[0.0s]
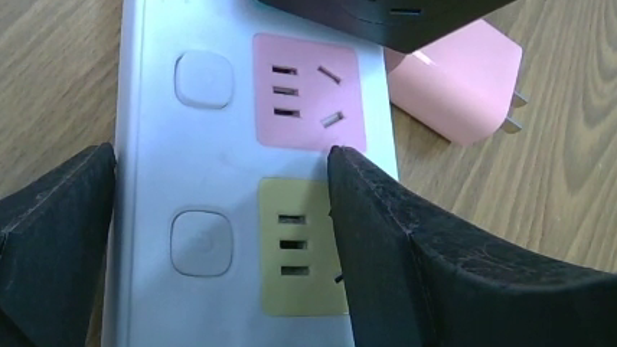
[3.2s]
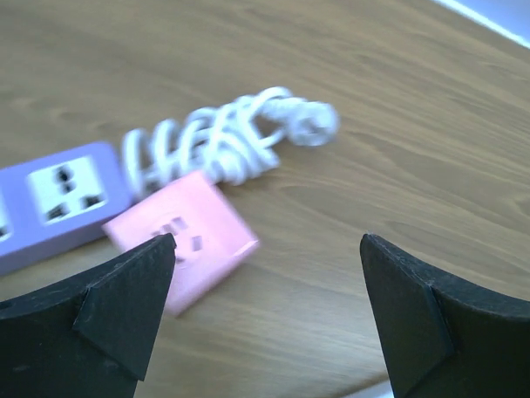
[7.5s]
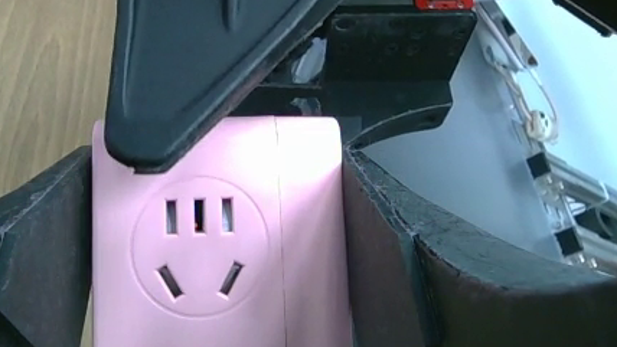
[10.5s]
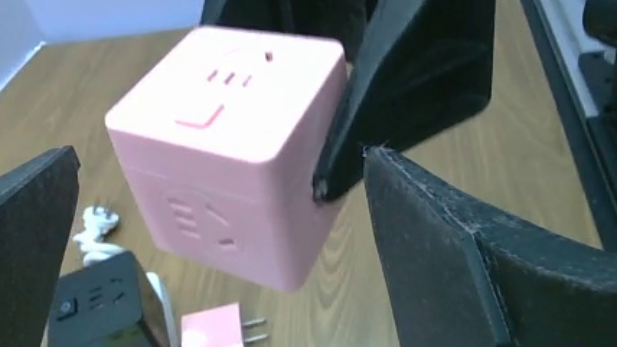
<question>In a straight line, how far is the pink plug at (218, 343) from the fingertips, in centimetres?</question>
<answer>26.0 cm</answer>
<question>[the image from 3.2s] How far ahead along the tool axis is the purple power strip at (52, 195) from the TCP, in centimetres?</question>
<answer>4.3 cm</answer>
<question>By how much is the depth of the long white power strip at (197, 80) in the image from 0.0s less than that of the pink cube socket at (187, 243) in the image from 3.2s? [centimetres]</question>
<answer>3.1 cm</answer>
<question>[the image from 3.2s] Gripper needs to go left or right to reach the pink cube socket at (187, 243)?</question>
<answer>left</answer>
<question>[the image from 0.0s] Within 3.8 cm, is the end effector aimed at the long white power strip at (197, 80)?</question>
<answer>yes</answer>
